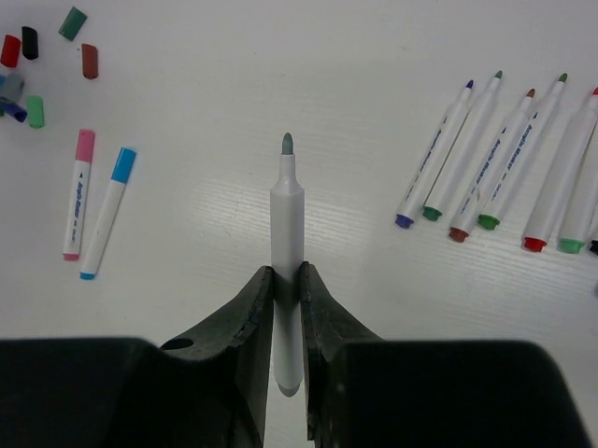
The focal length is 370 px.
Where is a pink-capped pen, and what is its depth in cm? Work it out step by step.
Pixel: (74, 193)
Endpoints: (70, 261), (87, 129)
Span in pixels = √((87 − 70)² + (261 − 129)²) = 133 px
Physical span ≈ 12.1 cm
Depth = focal length × physical span / span in pixels = 370 × 12.1 / 133 = 33.7 cm
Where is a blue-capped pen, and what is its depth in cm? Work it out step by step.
Pixel: (107, 214)
Endpoints: (85, 279), (129, 148)
Span in pixels = √((129 − 85)² + (279 − 148)²) = 138 px
Physical span ≈ 12.1 cm
Depth = focal length × physical span / span in pixels = 370 × 12.1 / 138 = 32.4 cm
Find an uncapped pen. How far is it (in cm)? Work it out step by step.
Pixel: (286, 219)
Endpoints: (271, 265), (300, 265)
Span in pixels = 300 − 271 = 29 px
Physical span ≈ 1.1 cm
Depth = focal length × physical span / span in pixels = 370 × 1.1 / 29 = 14.0 cm
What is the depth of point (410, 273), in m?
0.254
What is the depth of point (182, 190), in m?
0.309
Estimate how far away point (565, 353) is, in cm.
22.4
